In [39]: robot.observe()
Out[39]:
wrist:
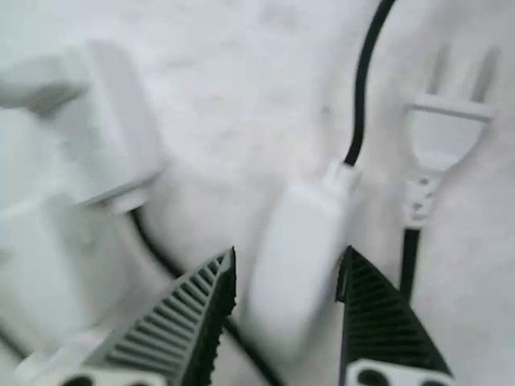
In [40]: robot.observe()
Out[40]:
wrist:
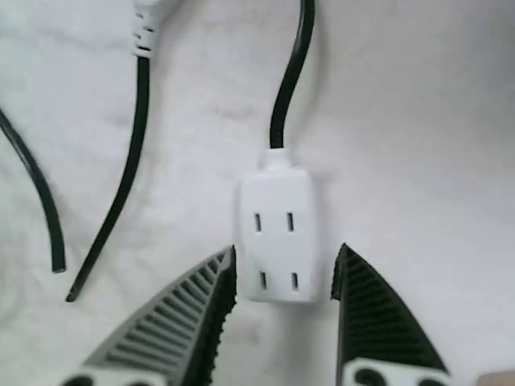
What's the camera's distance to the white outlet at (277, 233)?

In this image, the depth of the white outlet at (277, 233) is roughly 0.146 metres.

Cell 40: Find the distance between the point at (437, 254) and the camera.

The depth of the point at (437, 254) is 0.132 metres.

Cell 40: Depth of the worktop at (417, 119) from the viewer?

The z-distance from the camera to the worktop at (417, 119) is 0.127 metres.

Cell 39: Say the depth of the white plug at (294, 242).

The picture puts the white plug at (294, 242) at a depth of 0.125 metres.

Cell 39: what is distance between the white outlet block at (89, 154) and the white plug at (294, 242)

The white outlet block at (89, 154) and the white plug at (294, 242) sit about 0.075 metres from each other.

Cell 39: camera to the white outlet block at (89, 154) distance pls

In camera coordinates, the white outlet block at (89, 154) has a depth of 0.122 metres.

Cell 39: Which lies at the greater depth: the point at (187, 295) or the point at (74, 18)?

From the camera's viewpoint, the farther of the point at (187, 295) and the point at (74, 18) is the point at (74, 18).

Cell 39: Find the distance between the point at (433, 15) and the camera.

The point at (433, 15) has a depth from the camera of 0.106 metres.

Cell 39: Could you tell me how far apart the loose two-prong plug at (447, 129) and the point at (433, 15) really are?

A string stretched from the loose two-prong plug at (447, 129) to the point at (433, 15) would measure 0.034 metres.

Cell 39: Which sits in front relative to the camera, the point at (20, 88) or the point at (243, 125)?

Between the point at (20, 88) and the point at (243, 125), the one that comes first in depth is the point at (20, 88).

